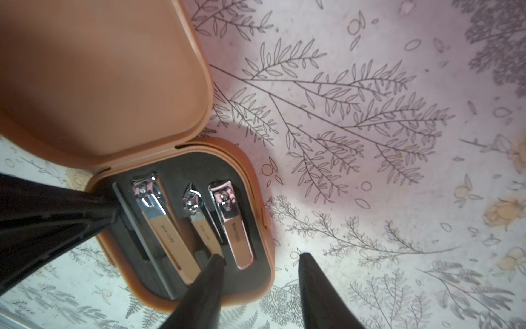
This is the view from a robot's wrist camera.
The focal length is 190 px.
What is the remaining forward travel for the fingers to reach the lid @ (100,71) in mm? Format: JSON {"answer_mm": 31}
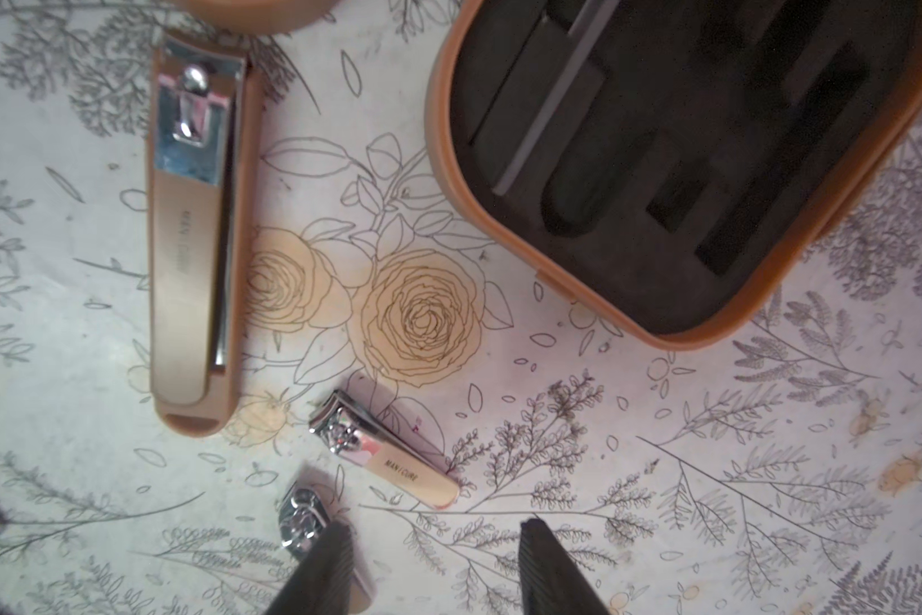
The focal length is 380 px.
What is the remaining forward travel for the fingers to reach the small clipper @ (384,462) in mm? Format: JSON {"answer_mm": 24}
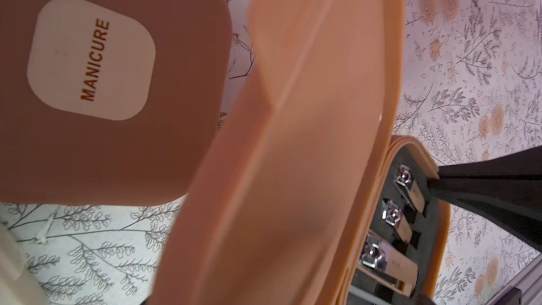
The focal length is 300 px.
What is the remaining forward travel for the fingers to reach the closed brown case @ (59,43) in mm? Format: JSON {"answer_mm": 50}
